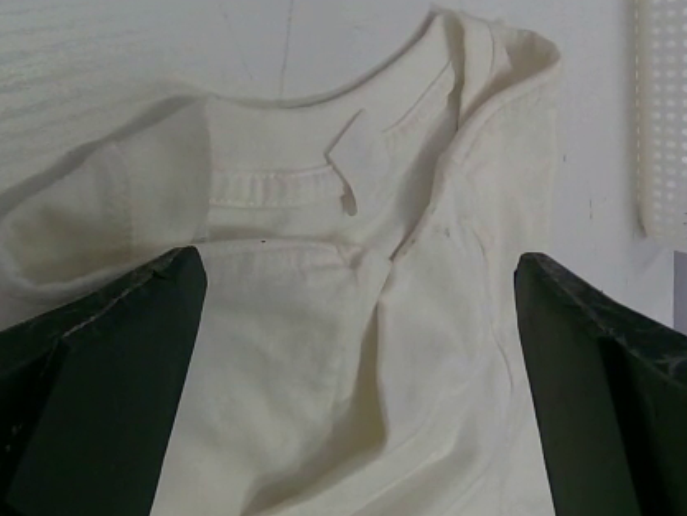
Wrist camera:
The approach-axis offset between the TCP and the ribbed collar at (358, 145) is 6.3 centimetres.
